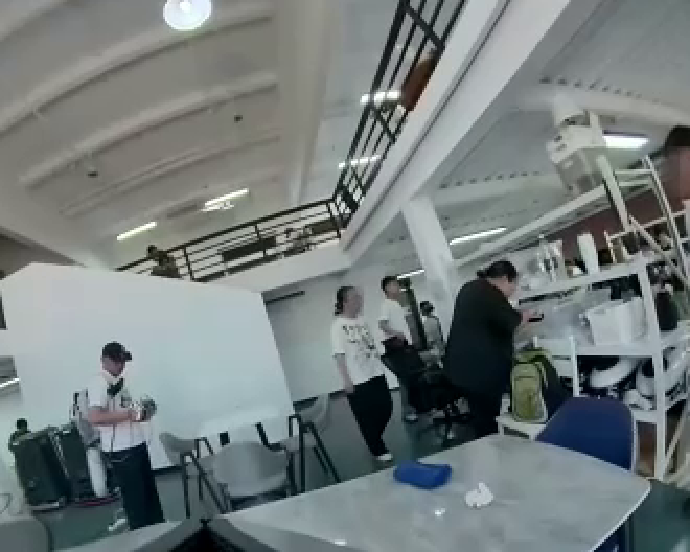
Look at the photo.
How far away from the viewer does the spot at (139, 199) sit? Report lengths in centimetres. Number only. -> 642.0
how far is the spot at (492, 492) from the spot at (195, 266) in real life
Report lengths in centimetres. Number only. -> 556.7
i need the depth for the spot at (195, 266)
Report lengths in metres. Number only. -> 5.334
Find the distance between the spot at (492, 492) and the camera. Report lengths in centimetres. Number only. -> 73.6
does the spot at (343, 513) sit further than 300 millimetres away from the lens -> yes
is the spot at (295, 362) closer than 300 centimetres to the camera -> no
